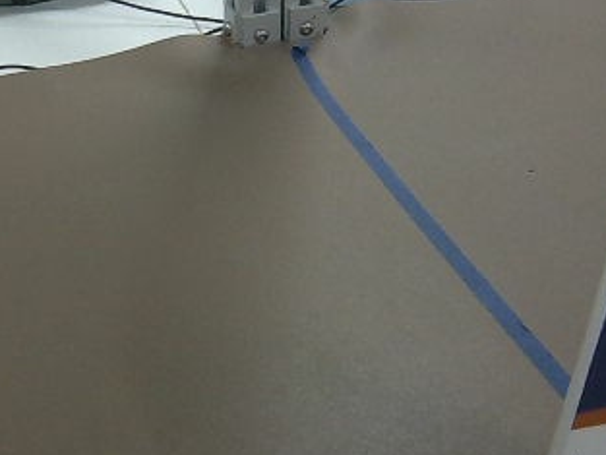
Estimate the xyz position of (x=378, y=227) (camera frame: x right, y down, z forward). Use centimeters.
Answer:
(3.8, 0.0, 46.3)

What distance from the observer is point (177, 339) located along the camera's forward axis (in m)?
0.40

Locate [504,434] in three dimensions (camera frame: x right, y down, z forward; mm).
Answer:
(77, 80, 363)

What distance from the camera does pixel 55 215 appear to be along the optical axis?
1.529 feet

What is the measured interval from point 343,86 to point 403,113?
4.7 cm

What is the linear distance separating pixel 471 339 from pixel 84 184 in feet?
0.73

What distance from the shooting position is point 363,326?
408mm

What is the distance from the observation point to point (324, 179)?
495 mm

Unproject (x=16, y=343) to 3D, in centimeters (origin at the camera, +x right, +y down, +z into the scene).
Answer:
(-12.8, 5.2, 39.2)

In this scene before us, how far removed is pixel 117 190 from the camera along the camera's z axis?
1.588 ft

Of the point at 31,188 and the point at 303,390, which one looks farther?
the point at 31,188

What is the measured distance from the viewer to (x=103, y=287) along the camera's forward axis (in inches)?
16.63

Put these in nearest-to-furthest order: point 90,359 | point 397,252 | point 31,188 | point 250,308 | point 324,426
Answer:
point 324,426
point 90,359
point 250,308
point 397,252
point 31,188

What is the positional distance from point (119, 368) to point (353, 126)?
0.734 feet

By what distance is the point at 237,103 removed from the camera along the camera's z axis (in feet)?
1.82

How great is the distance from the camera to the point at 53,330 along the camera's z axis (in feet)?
1.31

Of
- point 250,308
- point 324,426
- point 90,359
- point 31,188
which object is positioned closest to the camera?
point 324,426

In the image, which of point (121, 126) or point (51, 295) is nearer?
point (51, 295)

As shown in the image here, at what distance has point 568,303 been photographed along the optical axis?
0.42 metres

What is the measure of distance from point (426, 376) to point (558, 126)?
218 mm

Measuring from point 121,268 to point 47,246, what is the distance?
4.3cm

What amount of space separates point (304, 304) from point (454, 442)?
9.4 centimetres

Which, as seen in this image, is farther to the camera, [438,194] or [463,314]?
[438,194]
